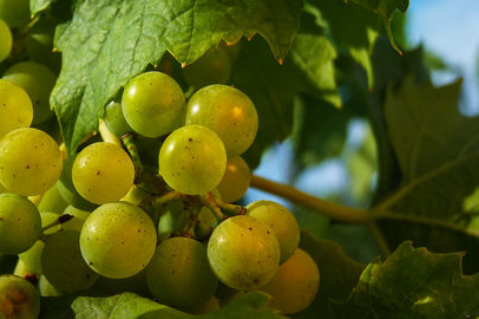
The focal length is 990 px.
Input: How far does the camera sit from the green grape seen at (118, 240)?
(A) 198 mm
(B) 298 mm
Output: A
Input: Measure the straight-line distance from the large green leaf seen at (169, 317) to the green grape seen at (118, 240). In mm, please.
Output: 18 mm.
Input: Need to know how much deeper pixel (25, 51) is than pixel (165, 108).
(A) 42 mm
(B) 260 mm
(C) 142 mm
(D) 78 mm
Output: A
Input: How far is the large green leaf seen at (169, 317) from where the picture was taken?
(A) 106 mm
(B) 194 mm
(C) 653 mm
(D) 356 mm
Output: B
Input: How far off is pixel (106, 247) from whoever took this picture?
(A) 198 mm
(B) 67 mm
(C) 39 mm
(D) 115 mm
Output: A
Input: Give me the range from the camera to pixel (119, 78).
(A) 968 mm
(B) 218 mm
(C) 2037 mm
(D) 460 mm
Output: B
Input: Tell me how far it is between pixel (25, 51) and pixel (106, 247).
(A) 22 mm
(B) 75 mm
(C) 50 mm
(D) 33 mm
Output: B
Input: How far is pixel (119, 78) to pixel (165, 108), in mm?
Output: 15 mm.
